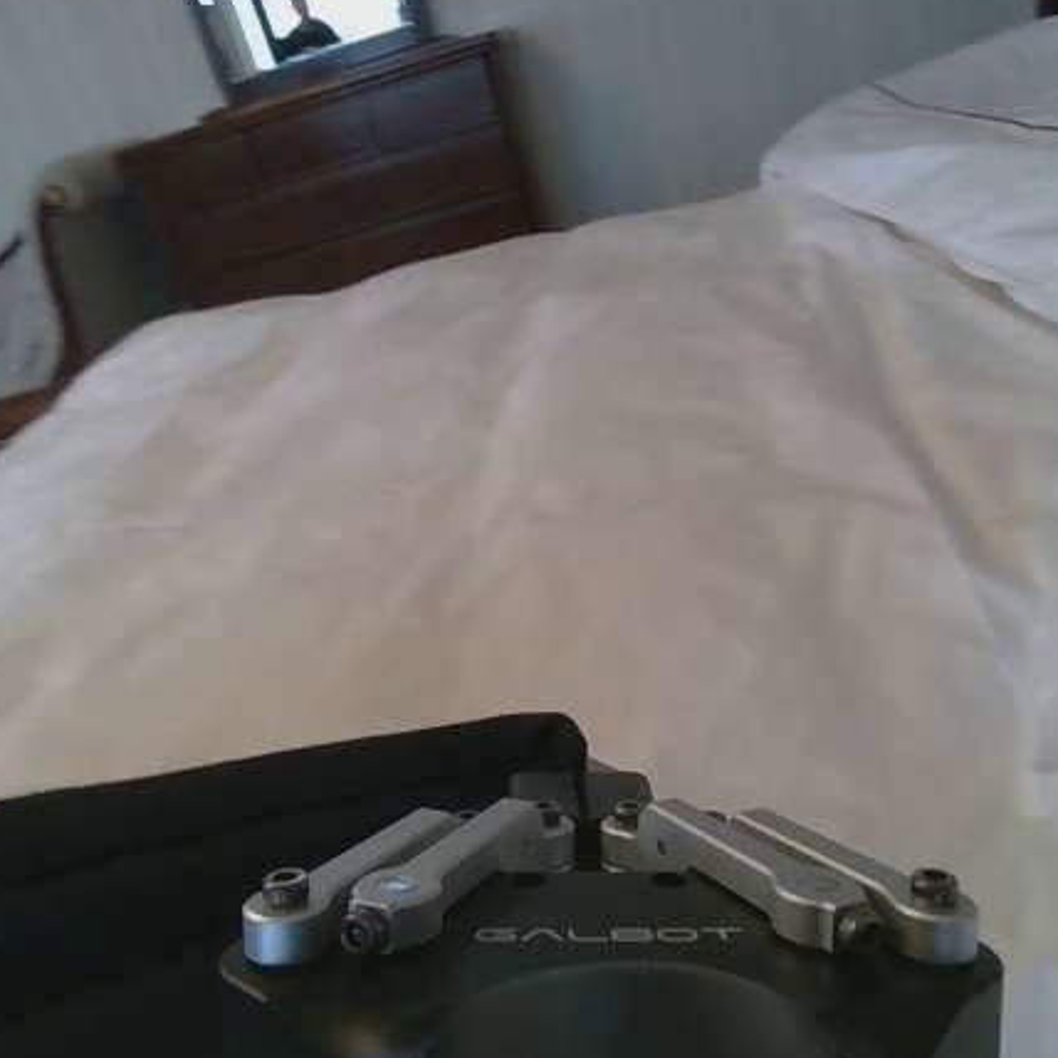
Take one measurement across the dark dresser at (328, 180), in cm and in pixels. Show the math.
Physical size ≈ 108.1 cm
Edge pixels: (160, 229), (511, 127)
Apparent size = √((511 − 160)² + (229 − 127)²) = 366 px
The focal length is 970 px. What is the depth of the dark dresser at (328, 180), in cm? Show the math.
Depth = focal length × physical size ÷ apparent size = 970 × 108.1 ÷ 366 = 286.5 cm
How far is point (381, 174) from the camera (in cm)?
273.5
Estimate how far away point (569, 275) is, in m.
1.100
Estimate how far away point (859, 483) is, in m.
0.534
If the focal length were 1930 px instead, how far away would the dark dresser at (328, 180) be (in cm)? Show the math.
Depth = focal length × physical size ÷ apparent size = 1930 × 108.1 ÷ 366 = 570.0 cm
